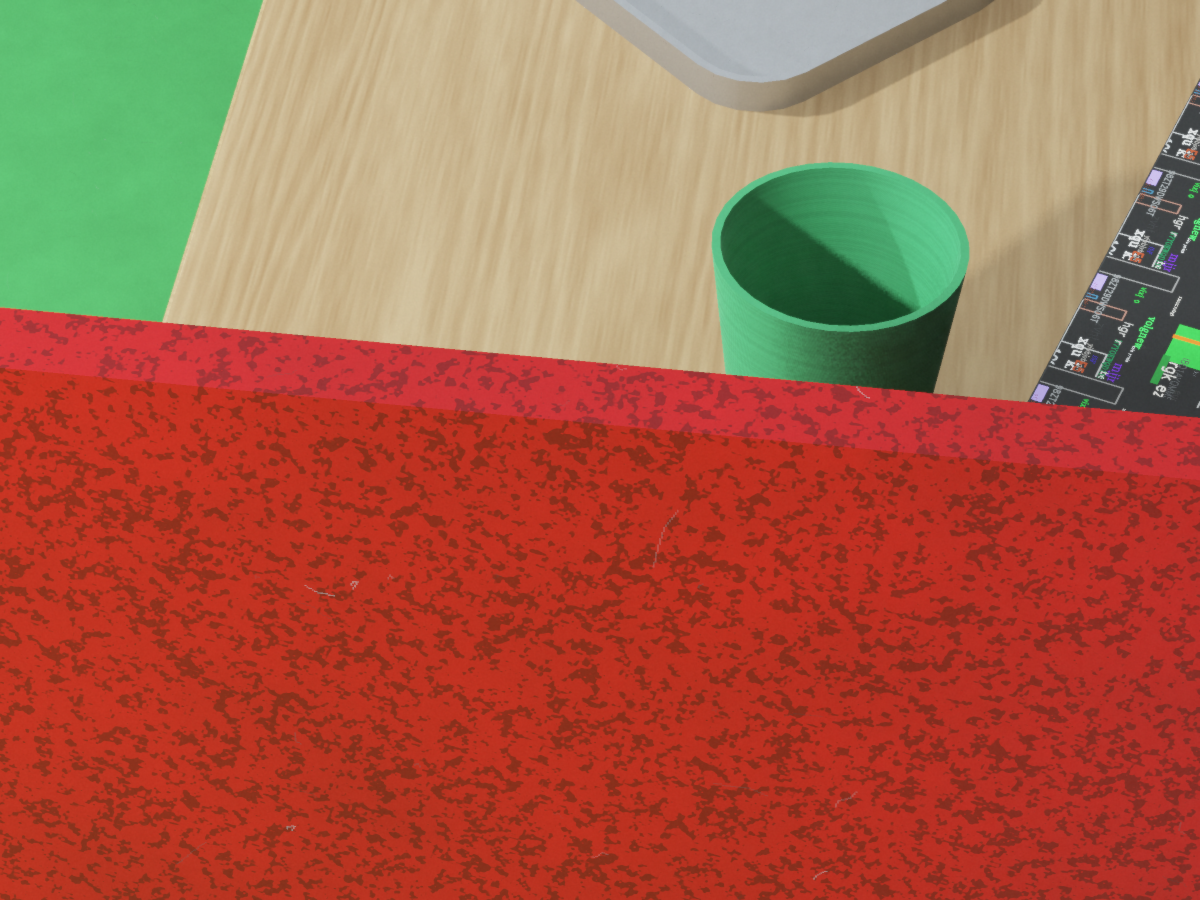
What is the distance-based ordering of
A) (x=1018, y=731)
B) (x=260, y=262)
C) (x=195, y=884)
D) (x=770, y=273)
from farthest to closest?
(x=260, y=262) > (x=770, y=273) > (x=195, y=884) > (x=1018, y=731)

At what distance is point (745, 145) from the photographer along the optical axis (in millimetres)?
1435

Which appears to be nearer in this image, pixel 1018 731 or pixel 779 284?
pixel 1018 731

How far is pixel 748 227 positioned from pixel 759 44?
247mm

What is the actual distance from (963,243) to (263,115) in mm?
350

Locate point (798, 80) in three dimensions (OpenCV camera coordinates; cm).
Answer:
(8.0, -14.9, 144.6)

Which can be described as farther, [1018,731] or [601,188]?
[601,188]

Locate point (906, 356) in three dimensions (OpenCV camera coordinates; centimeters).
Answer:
(10.3, -3.2, 120.7)

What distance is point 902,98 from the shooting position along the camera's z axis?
145.8cm

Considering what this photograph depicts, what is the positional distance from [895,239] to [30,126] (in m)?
1.499

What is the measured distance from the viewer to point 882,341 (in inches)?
47.06

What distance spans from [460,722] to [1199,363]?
1.063 ft

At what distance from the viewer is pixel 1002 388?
1335 millimetres

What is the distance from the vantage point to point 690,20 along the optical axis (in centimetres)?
148.9

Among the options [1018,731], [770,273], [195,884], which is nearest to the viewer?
[1018,731]

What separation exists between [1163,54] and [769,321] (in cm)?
35.6

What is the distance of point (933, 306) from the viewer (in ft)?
3.930

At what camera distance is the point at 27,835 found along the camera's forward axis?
3.043 ft

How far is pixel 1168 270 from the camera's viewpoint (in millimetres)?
1127

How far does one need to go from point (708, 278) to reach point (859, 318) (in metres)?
0.107

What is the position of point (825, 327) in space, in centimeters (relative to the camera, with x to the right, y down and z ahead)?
(7.5, -4.1, 119.0)

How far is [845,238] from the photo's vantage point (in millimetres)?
1267

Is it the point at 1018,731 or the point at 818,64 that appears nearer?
the point at 1018,731
